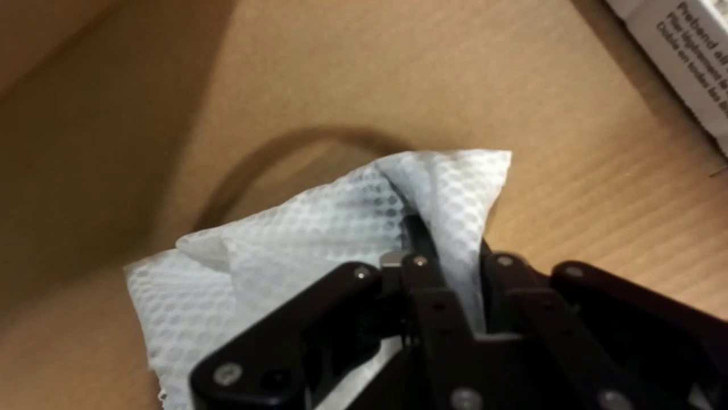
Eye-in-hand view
**Question:** Work out whether point (333, 36) or point (562, 211) is the more distant one. Tell me briefly.
**Answer:** Point (333, 36), it's more distant.

**Question:** Work out whether point (644, 115) or point (487, 263) is the more distant one. Tell me briefly.
**Answer:** Point (644, 115), it's more distant.

**Question:** Work out whether point (618, 57) or point (65, 366) is the more distant one. Tell me briefly.
**Answer:** Point (65, 366), it's more distant.

**Question:** distance from camera to point (450, 66) (mm)? No need to be exact. Tell me briefly.
**Answer:** Point (450, 66) sits about 196 mm away.

**Question:** Measure point (618, 57) to point (450, 66), straight line. Report lengths in mm. No need to be exact. Tell me briefly.
**Answer:** roughly 72 mm

**Question:** How far does point (562, 211) sit from point (65, 366) (mm)? No need to be exact. Tell me briefly.
**Answer:** Roughly 265 mm in a straight line.

